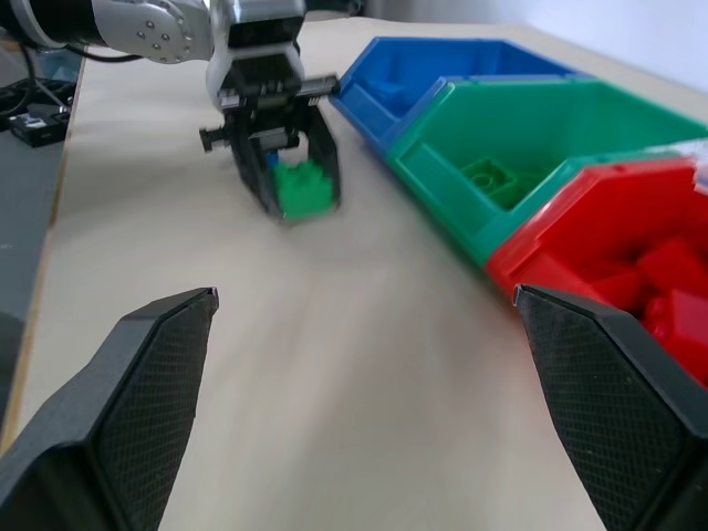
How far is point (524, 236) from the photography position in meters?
0.197

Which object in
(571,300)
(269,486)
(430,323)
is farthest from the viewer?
(430,323)

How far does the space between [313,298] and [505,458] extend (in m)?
0.117

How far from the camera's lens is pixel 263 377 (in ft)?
0.628

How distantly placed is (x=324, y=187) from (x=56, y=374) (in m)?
0.171

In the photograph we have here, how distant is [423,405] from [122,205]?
0.233 meters

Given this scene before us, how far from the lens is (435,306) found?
8.95 inches

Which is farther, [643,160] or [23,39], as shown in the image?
[23,39]

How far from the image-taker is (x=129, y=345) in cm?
6.8

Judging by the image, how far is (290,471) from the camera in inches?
6.28

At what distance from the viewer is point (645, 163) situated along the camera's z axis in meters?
0.190

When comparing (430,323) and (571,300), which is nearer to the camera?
(571,300)

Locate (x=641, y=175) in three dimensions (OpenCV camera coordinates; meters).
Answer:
(0.125, -0.038, 0.185)

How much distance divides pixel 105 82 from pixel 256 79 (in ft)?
0.926

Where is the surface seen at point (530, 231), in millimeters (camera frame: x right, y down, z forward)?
(82, -15, 195)

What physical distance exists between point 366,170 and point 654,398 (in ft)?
0.967

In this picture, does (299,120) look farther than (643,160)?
Yes

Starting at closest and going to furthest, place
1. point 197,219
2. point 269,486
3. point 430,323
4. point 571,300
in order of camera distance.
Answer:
point 571,300
point 269,486
point 430,323
point 197,219

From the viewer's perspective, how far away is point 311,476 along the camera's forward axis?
0.521 ft

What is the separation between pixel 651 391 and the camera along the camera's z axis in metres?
0.061

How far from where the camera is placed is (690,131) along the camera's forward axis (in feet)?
0.898

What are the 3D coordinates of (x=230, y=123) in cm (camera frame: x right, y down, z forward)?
(-7.3, -8.8, 27.1)

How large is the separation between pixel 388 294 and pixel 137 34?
0.857 ft
